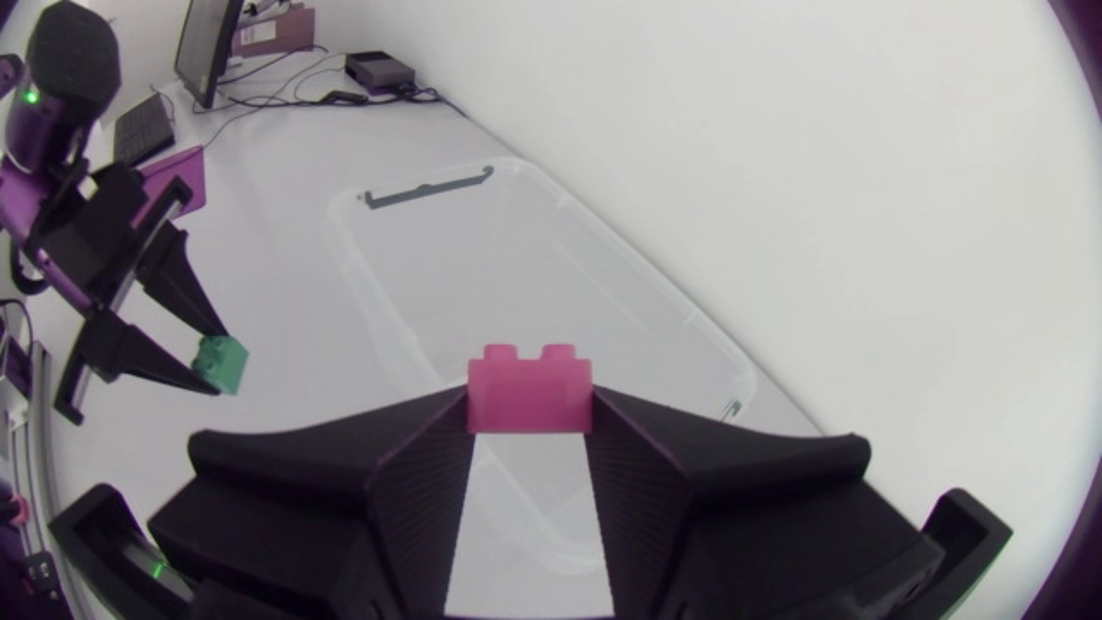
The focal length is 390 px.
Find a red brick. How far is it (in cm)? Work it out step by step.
Pixel: (529, 383)
Edges: (467, 389), (591, 389)
Apparent span = 591 - 467 = 124 px
Actual span ≈ 3.2 cm
Distance = focal length * actual span / apparent span = 390 * 3.2 / 124 = 10.1 cm
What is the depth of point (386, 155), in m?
0.621
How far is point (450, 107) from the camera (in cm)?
82.1
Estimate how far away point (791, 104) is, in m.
0.349
